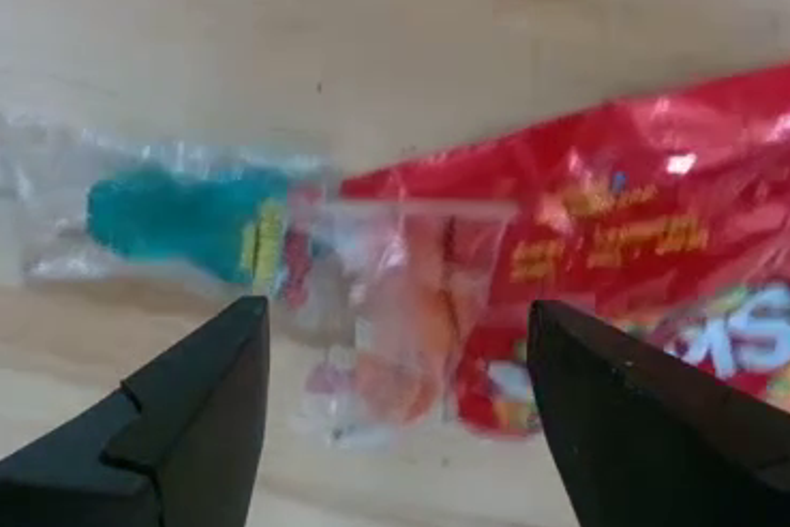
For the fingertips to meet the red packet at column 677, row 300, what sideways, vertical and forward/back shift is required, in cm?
The fingertips need to go 4 centimeters to the right, 0 centimeters up and 1 centimeter forward.

